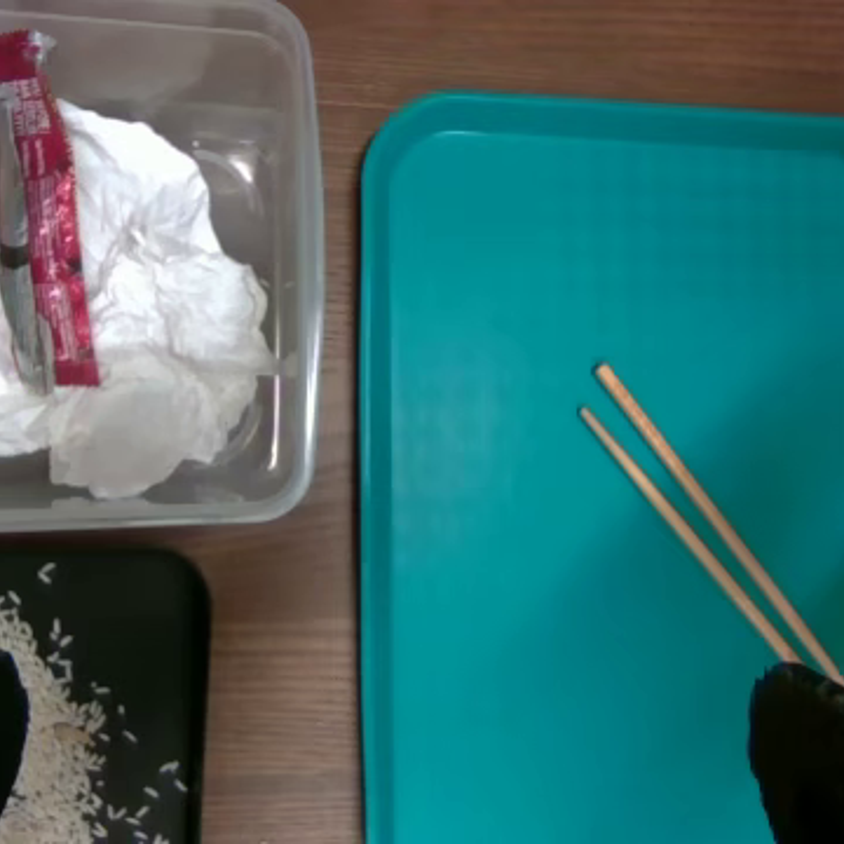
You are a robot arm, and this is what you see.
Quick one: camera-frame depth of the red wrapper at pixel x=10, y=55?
25.1 centimetres from the camera.

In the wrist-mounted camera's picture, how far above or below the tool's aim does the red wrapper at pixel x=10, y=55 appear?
Offset is 7.2 centimetres up.

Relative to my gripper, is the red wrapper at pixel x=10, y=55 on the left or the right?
Left, as far as I can tell.

